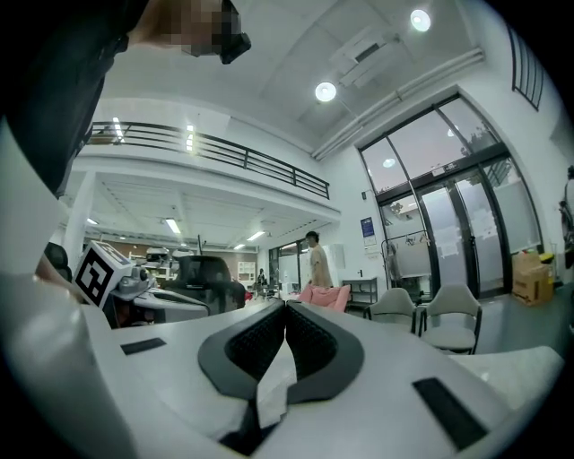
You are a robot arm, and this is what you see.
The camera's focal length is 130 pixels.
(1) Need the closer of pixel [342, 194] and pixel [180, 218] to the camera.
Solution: pixel [180, 218]
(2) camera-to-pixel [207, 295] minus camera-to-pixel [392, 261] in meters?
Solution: -1.87
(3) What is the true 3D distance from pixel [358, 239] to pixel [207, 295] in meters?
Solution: 3.27
